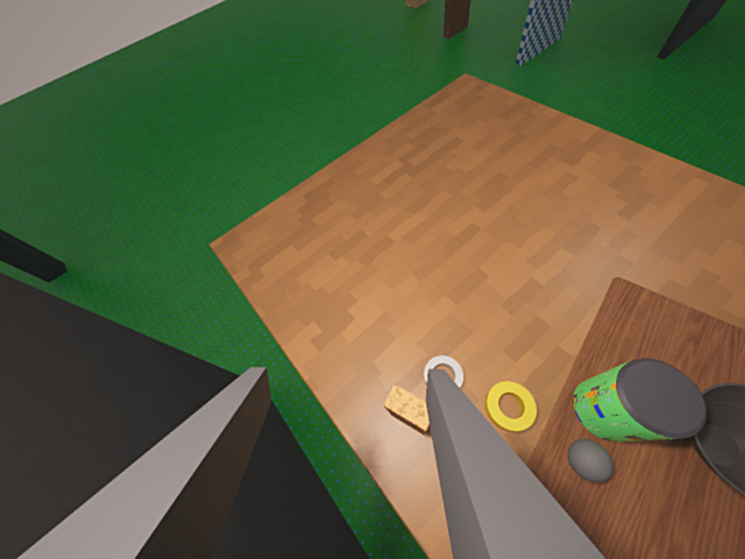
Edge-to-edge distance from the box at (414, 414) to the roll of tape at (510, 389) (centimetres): 7
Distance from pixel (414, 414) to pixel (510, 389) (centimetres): 16
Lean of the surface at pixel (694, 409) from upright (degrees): 90
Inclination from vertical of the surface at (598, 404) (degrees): 0
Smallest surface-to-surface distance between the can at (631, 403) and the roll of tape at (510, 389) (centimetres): 5
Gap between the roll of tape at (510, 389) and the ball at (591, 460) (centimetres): 4
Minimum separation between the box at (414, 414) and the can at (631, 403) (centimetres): 18
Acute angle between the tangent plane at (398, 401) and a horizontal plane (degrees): 0
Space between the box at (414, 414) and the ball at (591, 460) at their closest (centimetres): 16
